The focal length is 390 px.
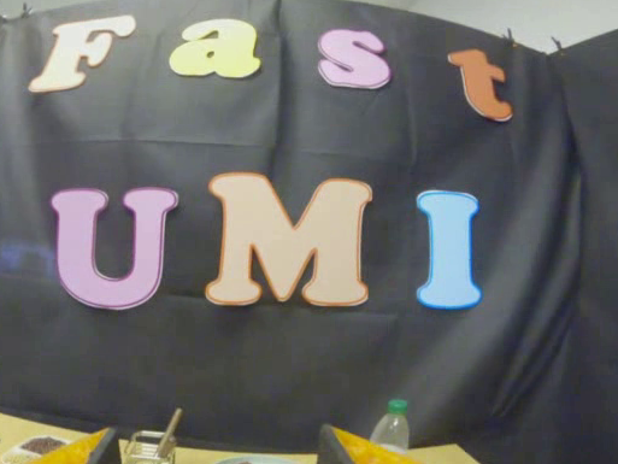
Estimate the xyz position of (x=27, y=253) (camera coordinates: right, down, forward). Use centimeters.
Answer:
(-61.3, 3.6, 70.9)

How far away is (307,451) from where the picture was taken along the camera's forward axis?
2.464 ft

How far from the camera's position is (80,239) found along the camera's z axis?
73.6 cm

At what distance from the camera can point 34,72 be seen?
2.516 feet

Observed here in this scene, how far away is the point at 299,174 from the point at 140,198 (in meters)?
0.338

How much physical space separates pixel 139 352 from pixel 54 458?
0.725 meters

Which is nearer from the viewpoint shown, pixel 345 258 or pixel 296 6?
pixel 345 258

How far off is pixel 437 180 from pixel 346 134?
239 mm

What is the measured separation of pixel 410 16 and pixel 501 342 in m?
1.017

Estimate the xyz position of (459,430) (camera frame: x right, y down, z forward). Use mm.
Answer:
(400, 526, 804)

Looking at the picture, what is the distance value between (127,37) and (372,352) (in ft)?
3.441

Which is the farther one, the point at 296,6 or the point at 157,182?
the point at 296,6

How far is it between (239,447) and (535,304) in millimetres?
816

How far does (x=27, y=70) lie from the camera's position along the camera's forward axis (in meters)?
0.766

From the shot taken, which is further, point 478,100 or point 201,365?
point 478,100

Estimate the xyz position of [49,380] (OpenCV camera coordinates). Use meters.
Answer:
(-0.566, 0.370, 0.679)

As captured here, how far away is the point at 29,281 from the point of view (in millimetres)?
702

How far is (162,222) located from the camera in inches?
30.22

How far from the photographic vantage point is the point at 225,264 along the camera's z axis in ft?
2.550

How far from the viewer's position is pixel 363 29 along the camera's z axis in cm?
92.5

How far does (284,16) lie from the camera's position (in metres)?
0.900
